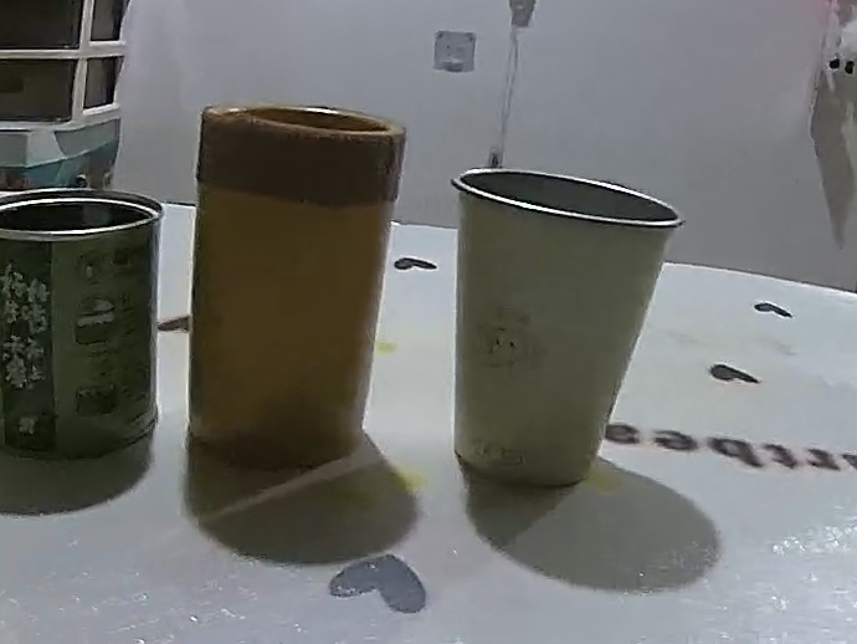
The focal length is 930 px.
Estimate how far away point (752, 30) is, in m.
1.13
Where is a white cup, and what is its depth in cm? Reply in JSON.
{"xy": [555, 257], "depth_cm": 28.2}
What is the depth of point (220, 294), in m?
0.29
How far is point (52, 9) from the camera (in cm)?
90.9
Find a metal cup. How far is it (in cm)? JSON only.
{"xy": [66, 269], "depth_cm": 26.7}
